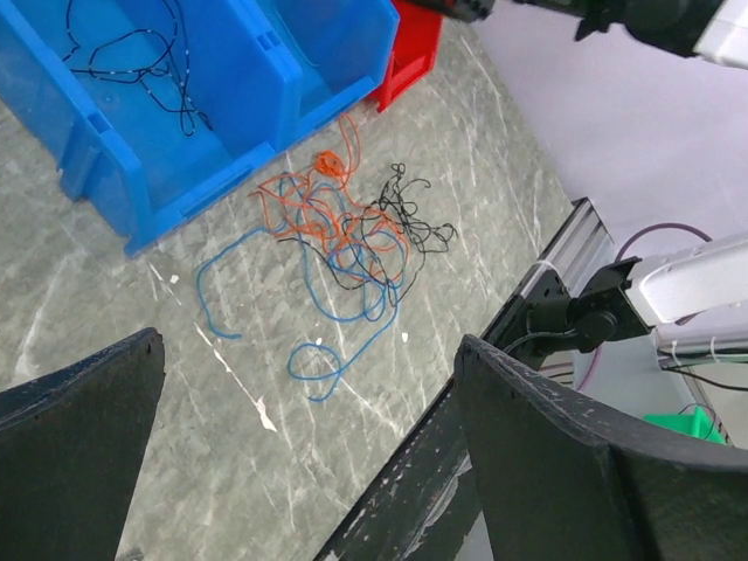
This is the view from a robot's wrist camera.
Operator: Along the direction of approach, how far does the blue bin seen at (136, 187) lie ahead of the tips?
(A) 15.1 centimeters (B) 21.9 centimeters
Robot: A
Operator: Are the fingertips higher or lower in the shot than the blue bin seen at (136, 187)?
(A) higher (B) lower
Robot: B
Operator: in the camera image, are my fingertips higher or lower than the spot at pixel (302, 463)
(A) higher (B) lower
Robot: A
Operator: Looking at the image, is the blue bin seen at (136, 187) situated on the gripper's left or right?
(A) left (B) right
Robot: A
